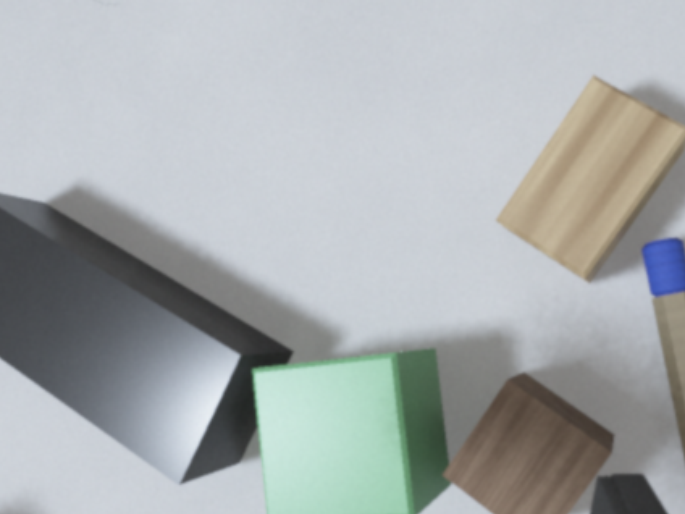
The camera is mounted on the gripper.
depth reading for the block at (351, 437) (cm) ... 15.0
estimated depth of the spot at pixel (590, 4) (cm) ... 17.3
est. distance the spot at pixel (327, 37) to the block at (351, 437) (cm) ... 11.0
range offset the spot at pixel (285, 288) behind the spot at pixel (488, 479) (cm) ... 5.1
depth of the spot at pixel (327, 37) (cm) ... 20.0
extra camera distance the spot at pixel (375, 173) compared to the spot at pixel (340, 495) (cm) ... 4.1
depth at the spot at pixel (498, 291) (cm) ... 17.5
